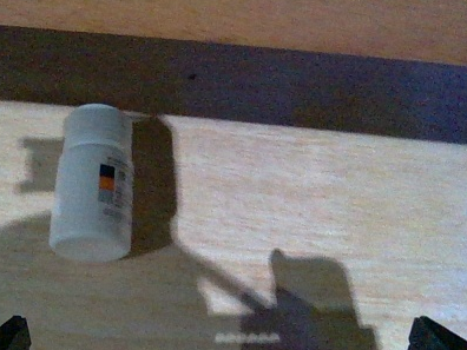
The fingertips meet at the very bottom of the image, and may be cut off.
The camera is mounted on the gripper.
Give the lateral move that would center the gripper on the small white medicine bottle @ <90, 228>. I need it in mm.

left 38

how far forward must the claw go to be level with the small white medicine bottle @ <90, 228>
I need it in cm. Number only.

6.0

